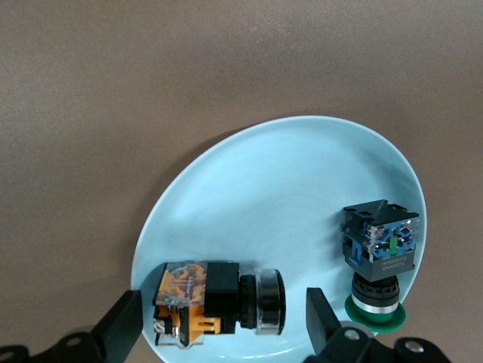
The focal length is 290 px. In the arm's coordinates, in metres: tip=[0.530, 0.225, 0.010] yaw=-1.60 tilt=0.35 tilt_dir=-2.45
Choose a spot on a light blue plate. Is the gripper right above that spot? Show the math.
Light blue plate: at (280, 189)
Where the gripper would land: (225, 295)
Offset right in the image: about 0.038 m
Offset up in the image: about 0.052 m
Image right, in the arm's axes = (cos(yaw), sin(yaw)) = (cos(-1.60), sin(-1.60)) = (-0.029, -1.000)
Image up, in the arm's axes = (-sin(yaw), cos(yaw)) = (1.000, -0.029)
Move = offset right * image right + offset up * image up = 0.038 * (-0.029, -1.000) + 0.052 * (1.000, -0.029) = (0.051, -0.040) m
Goal = tip + move = (0.530, 0.225) + (0.051, -0.040) = (0.581, 0.185) m
Length of the move = sqrt(0.051^2 + (-0.040)^2) = 0.065 m
Lined up (within 0.02 m)? 0.065 >= 0.02, so no
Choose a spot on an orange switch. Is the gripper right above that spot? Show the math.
Orange switch: at (198, 301)
Where the gripper would land: (225, 295)
Offset right in the image: about -0.015 m
Offset up in the image: about 0.012 m (measured parallel to the ground, though from here the point appears below the landing spot)
Image right, in the arm's axes = (cos(yaw), sin(yaw)) = (cos(-1.60), sin(-1.60)) = (-0.029, -1.000)
Image up, in the arm's axes = (-sin(yaw), cos(yaw)) = (1.000, -0.029)
Move = offset right * image right + offset up * image up = -0.015 * (-0.029, -1.000) + 0.012 * (1.000, -0.029) = (0.012, 0.015) m
Goal = tip + move = (0.530, 0.225) + (0.012, 0.015) = (0.542, 0.240) m
Length of the move = sqrt(0.012^2 + 0.015^2) = 0.019 m
Lined up (within 0.02 m)? 0.019 < 0.02, so yes
